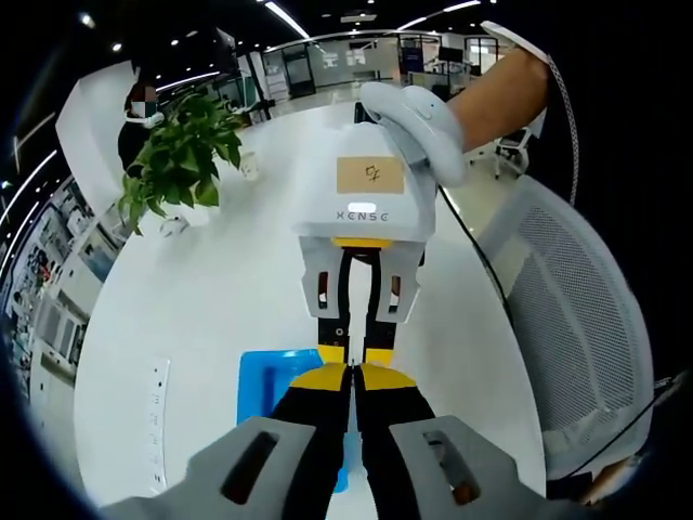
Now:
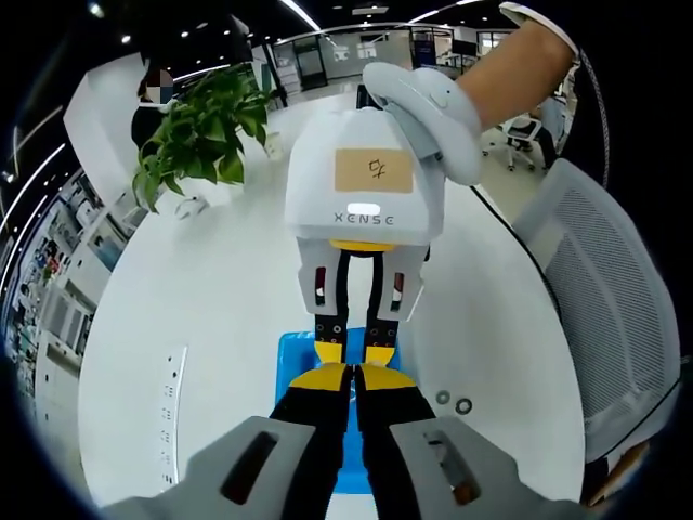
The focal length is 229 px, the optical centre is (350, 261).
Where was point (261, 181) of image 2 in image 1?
[238, 201]
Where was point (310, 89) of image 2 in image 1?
[298, 97]
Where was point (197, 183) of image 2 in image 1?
[176, 207]
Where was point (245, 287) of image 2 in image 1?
[218, 307]
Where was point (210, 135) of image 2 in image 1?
[184, 164]
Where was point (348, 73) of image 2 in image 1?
[336, 80]
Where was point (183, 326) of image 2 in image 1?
[167, 341]
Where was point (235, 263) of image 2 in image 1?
[211, 284]
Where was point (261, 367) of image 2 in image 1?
[231, 380]
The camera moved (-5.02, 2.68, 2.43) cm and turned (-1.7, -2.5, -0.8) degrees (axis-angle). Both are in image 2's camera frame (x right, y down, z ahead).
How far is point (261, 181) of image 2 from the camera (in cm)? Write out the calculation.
Same point in image 1: (238, 201)
Lens distortion: too large to triangulate
Depth ≈ 56.9 cm
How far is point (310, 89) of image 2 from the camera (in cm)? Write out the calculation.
Same point in image 1: (298, 97)
Lens distortion: too large to triangulate
Depth ≈ 445.0 cm
